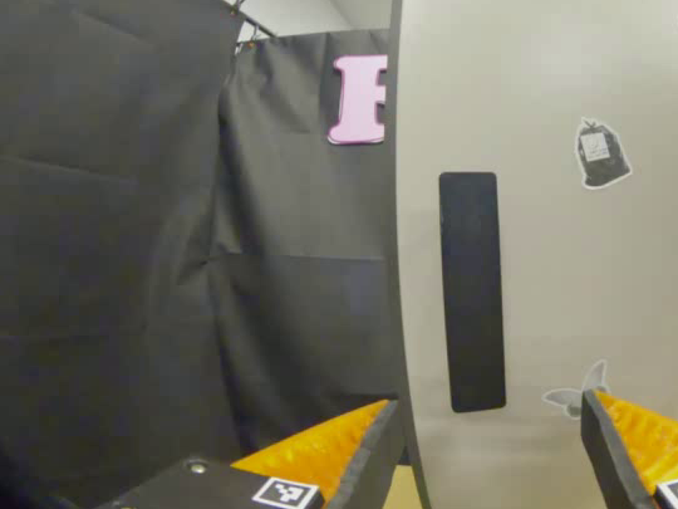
**Question:** What's the camera depth reading for the spot at pixel <364, 380> (mm)? Digits only.
**Answer:** 965

**Question:** Give me the direct distance from the spot at pixel <197, 250> to the spot at pixel <212, 1>. (in mm) Digits only.
**Answer:** 903

**Question:** Please verify whether the lens is less than 400 mm from the spot at pixel <147, 86>. (Y/N)
**Answer:** N.

